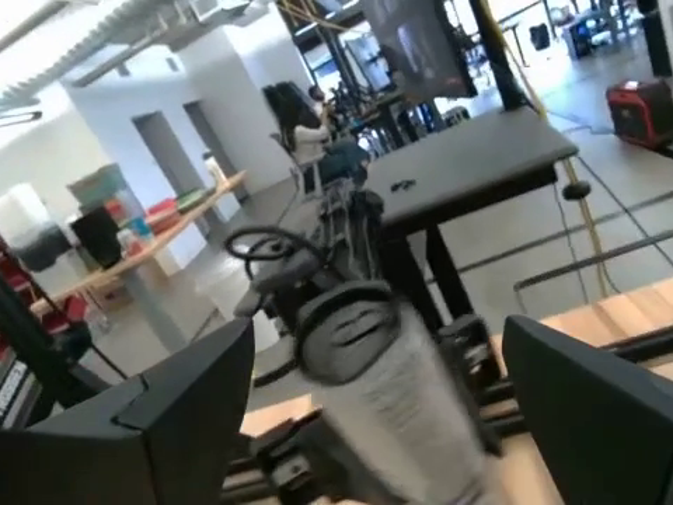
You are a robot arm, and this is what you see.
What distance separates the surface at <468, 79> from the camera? Approx. 0.69 meters
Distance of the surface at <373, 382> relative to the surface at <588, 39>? Approx. 5.58 meters
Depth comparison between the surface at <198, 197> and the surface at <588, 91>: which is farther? The surface at <588, 91>
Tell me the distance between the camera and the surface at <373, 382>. Approx. 0.20 meters
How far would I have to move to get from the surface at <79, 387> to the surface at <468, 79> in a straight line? Approx. 0.68 meters
